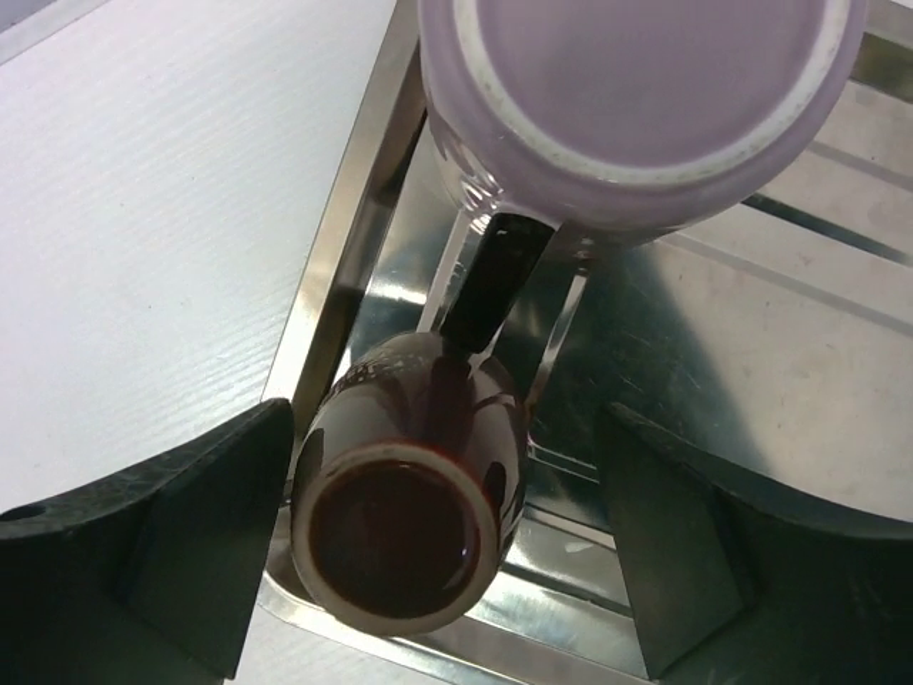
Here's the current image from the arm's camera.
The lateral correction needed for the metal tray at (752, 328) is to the right.
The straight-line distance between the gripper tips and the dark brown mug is 40mm.
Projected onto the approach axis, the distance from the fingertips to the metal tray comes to 45mm.
